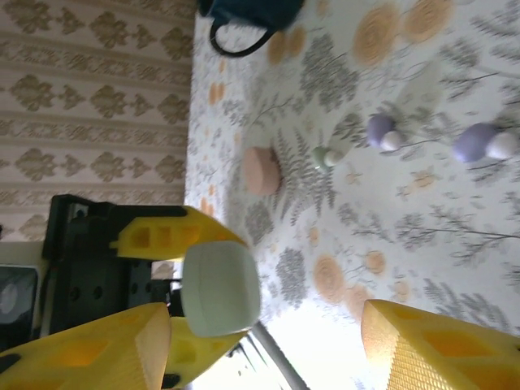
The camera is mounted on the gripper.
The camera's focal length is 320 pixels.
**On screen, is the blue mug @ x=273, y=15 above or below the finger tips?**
Above.

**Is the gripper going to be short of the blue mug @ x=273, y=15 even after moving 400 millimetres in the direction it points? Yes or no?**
No.

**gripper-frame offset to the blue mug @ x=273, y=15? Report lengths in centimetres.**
Right by 1.2 centimetres, up by 10.0 centimetres, forward by 28.0 centimetres.

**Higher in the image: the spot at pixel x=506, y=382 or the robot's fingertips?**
The robot's fingertips.

